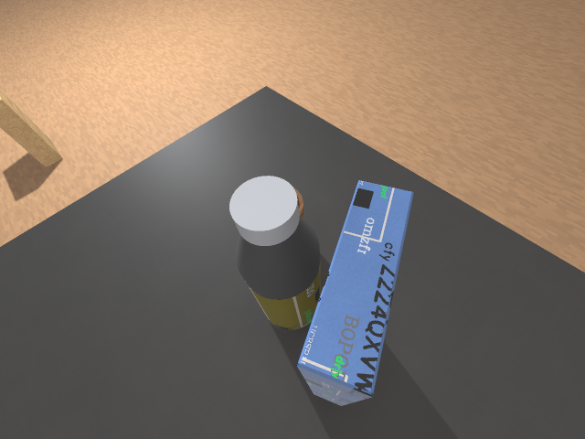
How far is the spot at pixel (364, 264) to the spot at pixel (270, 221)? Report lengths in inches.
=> 2
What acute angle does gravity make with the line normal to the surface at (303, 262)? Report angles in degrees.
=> 69
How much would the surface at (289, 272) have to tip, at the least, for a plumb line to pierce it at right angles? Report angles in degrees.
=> 70
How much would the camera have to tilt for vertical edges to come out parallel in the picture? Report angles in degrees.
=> 56
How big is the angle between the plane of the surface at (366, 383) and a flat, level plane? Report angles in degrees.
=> 1
